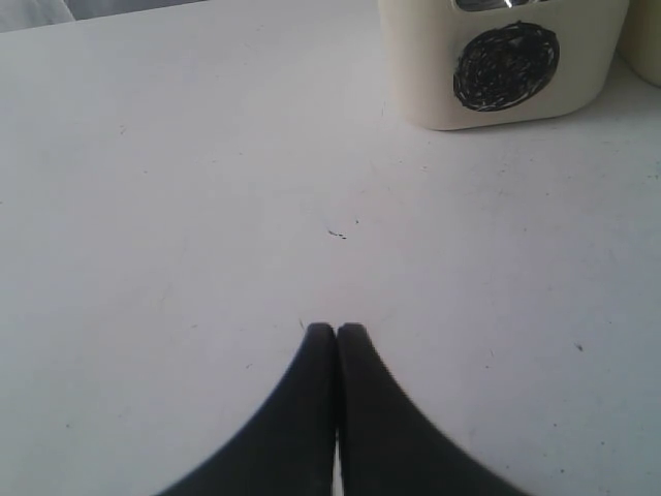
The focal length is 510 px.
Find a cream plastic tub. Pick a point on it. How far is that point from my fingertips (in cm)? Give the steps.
Where the fingertips would meet: at (335, 360), depth ≈ 12.0 cm
Cream plastic tub: at (533, 61), depth ≈ 32.7 cm
Forward = object depth − fingertip depth = 32.7 − 12.0 = 20.7 cm
Right of the fingertips ≈ 12.9 cm
Down from the fingertips ≈ -13.6 cm
Straight-line distance = √(forward² + right² + down²) = √(20.7² + 12.9² + (-13.6)²) = 27.9 cm
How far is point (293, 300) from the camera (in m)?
0.287
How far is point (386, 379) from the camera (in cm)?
8.9
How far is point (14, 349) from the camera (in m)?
0.293
